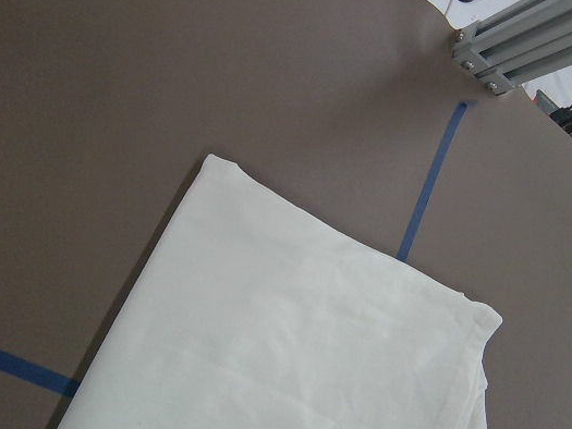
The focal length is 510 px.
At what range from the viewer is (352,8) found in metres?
0.42

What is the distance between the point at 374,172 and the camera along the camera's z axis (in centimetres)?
41.3

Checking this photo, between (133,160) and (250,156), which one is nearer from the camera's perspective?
(133,160)

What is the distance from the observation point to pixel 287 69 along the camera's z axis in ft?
1.27

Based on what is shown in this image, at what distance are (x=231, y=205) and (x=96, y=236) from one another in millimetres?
91

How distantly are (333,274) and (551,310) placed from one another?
9.86 inches

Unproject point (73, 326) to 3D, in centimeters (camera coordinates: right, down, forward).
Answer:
(-12.7, 6.7, 30.3)

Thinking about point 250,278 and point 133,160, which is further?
point 250,278

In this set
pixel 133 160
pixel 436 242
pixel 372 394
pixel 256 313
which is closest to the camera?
pixel 133 160

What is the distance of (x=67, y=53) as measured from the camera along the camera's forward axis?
1.038 ft

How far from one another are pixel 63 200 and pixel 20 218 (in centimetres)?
2.6

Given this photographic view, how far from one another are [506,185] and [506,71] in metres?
0.11

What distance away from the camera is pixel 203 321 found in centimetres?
33.6

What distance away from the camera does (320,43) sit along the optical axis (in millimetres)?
402

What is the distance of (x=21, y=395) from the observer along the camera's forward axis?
0.940 feet

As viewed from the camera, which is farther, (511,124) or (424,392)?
(511,124)

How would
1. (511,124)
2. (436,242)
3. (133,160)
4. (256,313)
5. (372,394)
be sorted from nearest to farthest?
(133,160)
(256,313)
(372,394)
(436,242)
(511,124)

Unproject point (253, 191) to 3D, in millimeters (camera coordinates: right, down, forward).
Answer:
(-23, -17, 363)

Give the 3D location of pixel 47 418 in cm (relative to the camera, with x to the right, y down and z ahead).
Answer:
(-13.8, 11.8, 29.1)

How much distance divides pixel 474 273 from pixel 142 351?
11.52 inches

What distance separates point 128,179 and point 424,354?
0.27m

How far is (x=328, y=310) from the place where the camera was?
381mm

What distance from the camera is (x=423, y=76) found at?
0.45 metres
